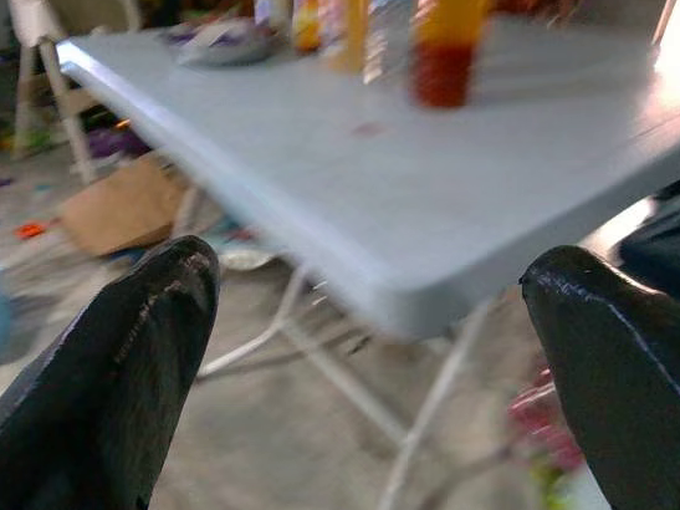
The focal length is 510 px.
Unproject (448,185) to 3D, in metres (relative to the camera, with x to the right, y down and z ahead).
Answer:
(0.071, -0.045, 0.330)

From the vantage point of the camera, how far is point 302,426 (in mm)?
971

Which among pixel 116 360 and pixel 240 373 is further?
pixel 240 373

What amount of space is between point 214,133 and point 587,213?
0.936 ft

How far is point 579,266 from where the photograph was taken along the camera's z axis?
8.7 centimetres

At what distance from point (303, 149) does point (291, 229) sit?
0.322 feet

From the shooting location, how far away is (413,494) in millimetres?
882

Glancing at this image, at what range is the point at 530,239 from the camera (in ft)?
0.950

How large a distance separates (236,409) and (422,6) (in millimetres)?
820

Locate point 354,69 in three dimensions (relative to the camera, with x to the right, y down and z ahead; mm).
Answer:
(16, -205, 551)

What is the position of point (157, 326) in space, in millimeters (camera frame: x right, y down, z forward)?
(-26, 10, 71)

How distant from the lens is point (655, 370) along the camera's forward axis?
0.218ft

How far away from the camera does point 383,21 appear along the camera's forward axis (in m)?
0.477

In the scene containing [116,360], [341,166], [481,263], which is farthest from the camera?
[341,166]

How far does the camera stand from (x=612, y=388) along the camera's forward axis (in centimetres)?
7.6

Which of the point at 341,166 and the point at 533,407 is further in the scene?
the point at 533,407

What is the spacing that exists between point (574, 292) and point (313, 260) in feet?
0.708

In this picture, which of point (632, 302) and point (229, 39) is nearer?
point (632, 302)

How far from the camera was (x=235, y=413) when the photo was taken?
0.991 meters

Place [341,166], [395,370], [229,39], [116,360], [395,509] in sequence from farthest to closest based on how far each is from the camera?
[395,370]
[395,509]
[229,39]
[341,166]
[116,360]

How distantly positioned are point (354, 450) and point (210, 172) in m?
0.702

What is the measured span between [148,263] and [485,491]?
0.946 m

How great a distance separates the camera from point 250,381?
1057mm
